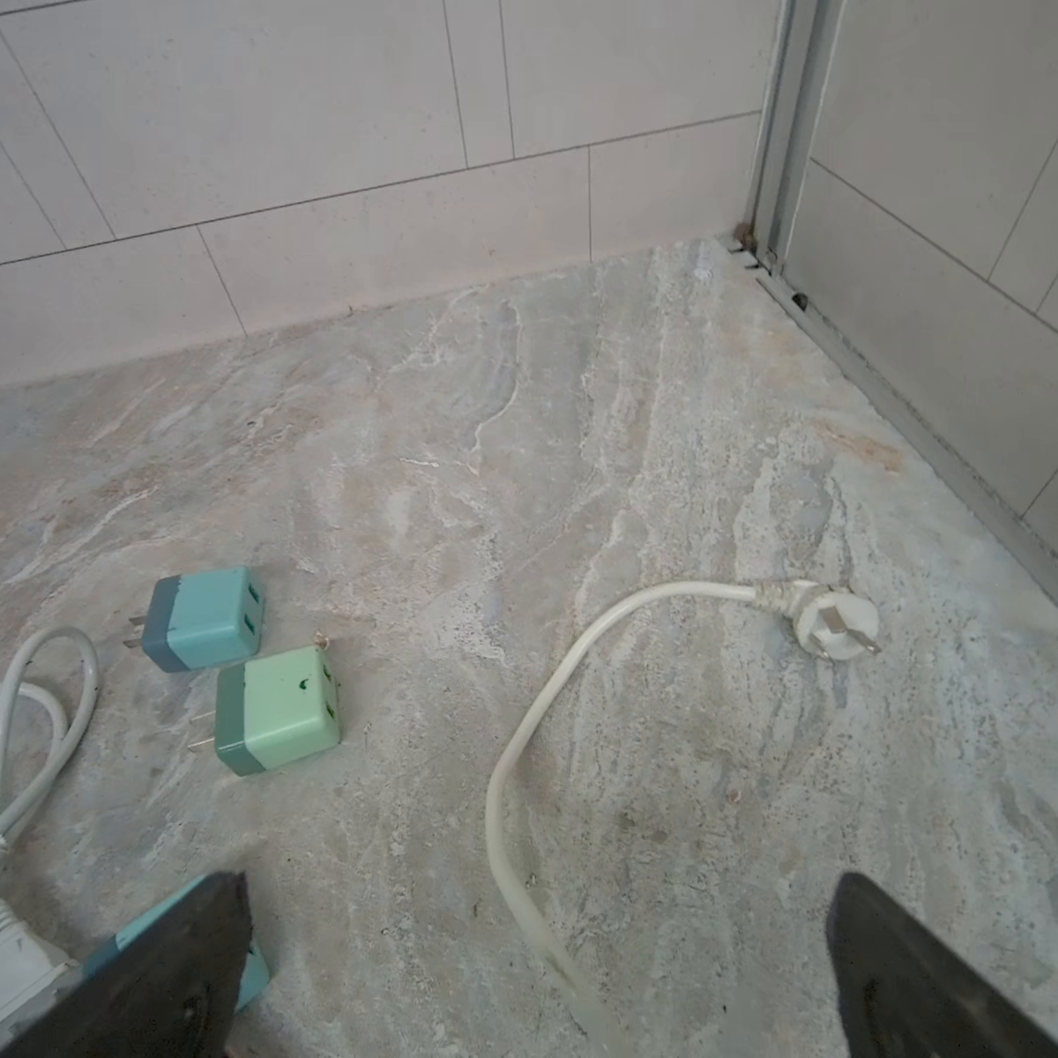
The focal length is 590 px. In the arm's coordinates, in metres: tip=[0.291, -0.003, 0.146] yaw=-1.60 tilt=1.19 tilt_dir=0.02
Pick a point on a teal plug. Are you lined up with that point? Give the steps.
Teal plug: pixel (273, 721)
Spot straight below the gripper: (567, 1021)
Error right in the picture ≈ -0.114 m
Error up in the picture ≈ 0.095 m
Picture right, in the arm's axes = (cos(yaw), sin(yaw)) = (cos(-1.60), sin(-1.60)) = (-0.029, -1.000)
Picture up, in the arm's axes = (-sin(yaw), cos(yaw)) = (1.000, -0.029)
Move = error right × picture right + error up × picture up = -0.114 × (-0.029, -1.000) + 0.095 × (1.000, -0.029) = (0.098, 0.111) m
New position = tip + move = (0.291, -0.003) + (0.098, 0.111) = (0.389, 0.108) m
Length of the move = √(0.098² + 0.111²) = 0.148 m
Lined up (within 0.02 m)? 0.148 ≥ 0.02, so no
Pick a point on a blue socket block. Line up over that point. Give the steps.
Blue socket block: pixel (209, 607)
Spot straight below the gripper: (567, 1021)
Error right in the picture ≈ -0.161 m
Error up in the picture ≈ 0.152 m
Picture right, in the arm's axes = (cos(yaw), sin(yaw)) = (cos(-1.60), sin(-1.60)) = (-0.029, -1.000)
Picture up, in the arm's axes = (-sin(yaw), cos(yaw)) = (1.000, -0.029)
Move = error right × picture right + error up × picture up = -0.161 × (-0.029, -1.000) + 0.152 × (1.000, -0.029) = (0.157, 0.157) m
New position = tip + move = (0.291, -0.003) + (0.157, 0.157) = (0.448, 0.154) m
Length of the move = √(0.157² + 0.157²) = 0.222 m
Lined up before moving (within 0.02 m)? 0.222 ≥ 0.02, so no
